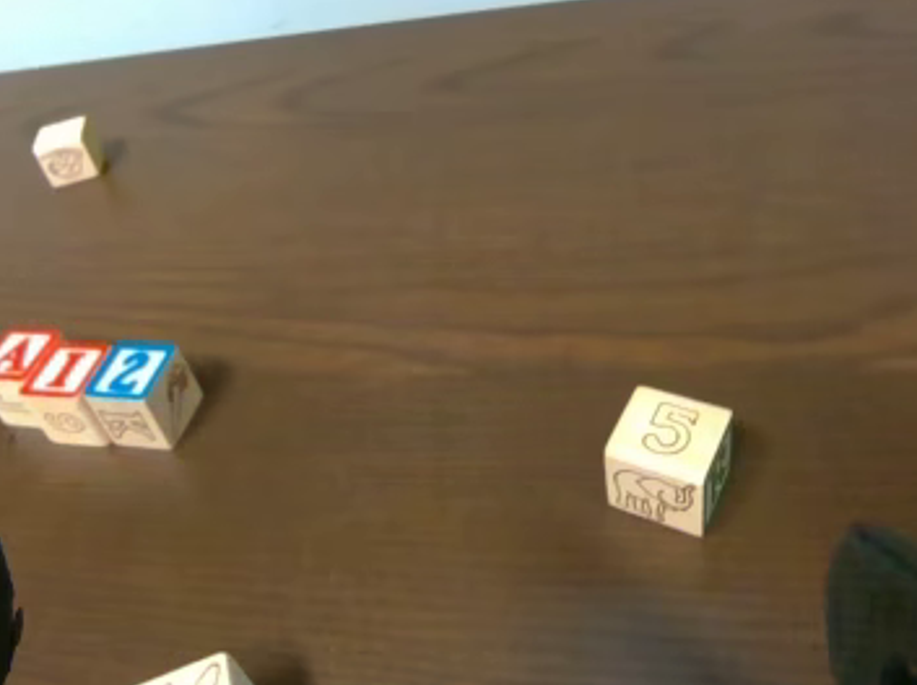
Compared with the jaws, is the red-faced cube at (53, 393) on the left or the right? My answer: left.
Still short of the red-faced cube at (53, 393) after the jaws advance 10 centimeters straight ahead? Yes.
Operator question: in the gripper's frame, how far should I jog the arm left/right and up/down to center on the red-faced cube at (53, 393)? You'd move 13.8 centimeters left and 10.3 centimeters down.
